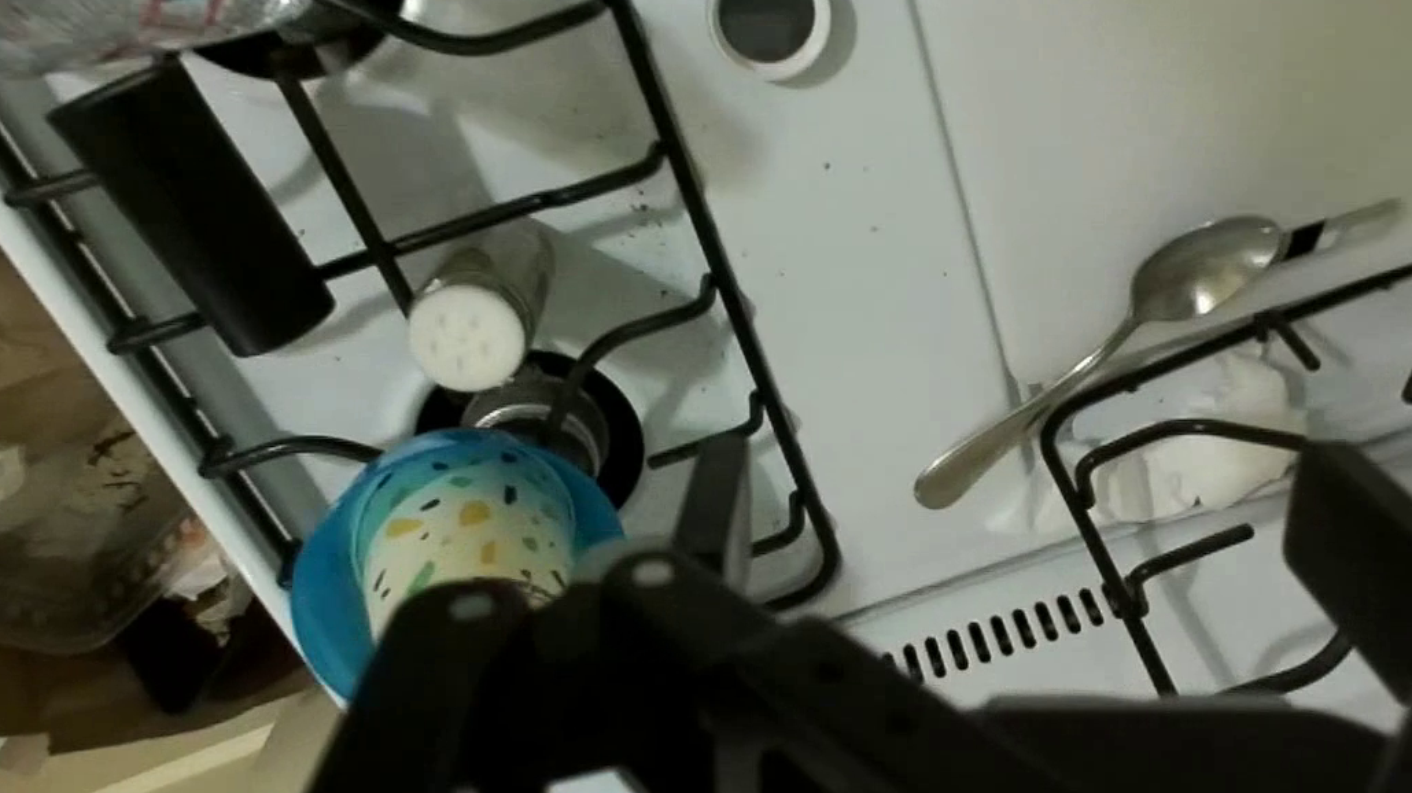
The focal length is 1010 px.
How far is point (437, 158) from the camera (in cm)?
39.9
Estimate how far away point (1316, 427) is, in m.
0.486
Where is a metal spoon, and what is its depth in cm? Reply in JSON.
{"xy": [1206, 265], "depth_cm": 40.4}
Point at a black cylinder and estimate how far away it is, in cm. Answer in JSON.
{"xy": [144, 135], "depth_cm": 30.6}
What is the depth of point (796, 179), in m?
0.397
